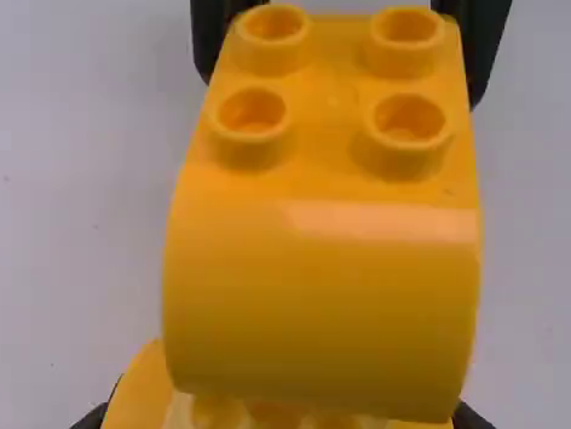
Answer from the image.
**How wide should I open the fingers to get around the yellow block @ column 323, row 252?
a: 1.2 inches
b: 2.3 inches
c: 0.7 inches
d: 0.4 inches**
a

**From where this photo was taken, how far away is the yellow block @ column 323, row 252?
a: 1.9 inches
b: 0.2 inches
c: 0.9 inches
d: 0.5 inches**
a

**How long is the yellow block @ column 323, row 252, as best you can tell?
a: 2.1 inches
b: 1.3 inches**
a

